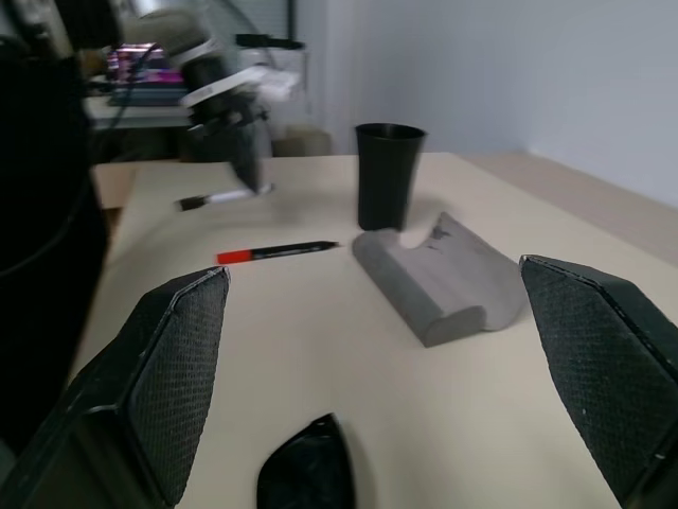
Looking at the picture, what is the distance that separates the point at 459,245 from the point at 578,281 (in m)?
0.373

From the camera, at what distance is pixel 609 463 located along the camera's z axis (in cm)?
7.0

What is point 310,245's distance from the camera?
1.510 ft

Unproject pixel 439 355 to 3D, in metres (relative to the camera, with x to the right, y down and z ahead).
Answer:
(0.078, 0.076, 0.314)

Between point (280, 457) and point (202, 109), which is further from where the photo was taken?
point (202, 109)

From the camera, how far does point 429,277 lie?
403 mm

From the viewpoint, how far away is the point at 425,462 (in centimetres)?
23.3

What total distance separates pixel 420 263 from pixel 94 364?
1.267 ft

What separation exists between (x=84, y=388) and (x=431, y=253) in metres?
0.408

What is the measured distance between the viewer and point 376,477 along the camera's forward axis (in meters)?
0.228

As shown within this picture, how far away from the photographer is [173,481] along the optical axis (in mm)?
67

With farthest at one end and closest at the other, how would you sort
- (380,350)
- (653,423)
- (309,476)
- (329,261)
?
(329,261) → (380,350) → (309,476) → (653,423)

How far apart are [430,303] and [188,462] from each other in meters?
0.269

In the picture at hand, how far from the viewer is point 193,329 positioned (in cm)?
7.7

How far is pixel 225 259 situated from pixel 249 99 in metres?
0.160

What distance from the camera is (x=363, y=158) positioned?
0.450 metres

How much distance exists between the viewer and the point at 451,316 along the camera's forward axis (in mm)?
313

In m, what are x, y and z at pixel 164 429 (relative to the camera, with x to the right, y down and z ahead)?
(-0.027, 0.027, 0.064)

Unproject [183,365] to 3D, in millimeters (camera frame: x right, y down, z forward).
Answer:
(-26, 19, 72)

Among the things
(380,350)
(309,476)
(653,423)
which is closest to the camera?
(653,423)

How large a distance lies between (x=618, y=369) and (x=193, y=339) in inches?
2.85

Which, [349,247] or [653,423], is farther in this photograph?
[349,247]
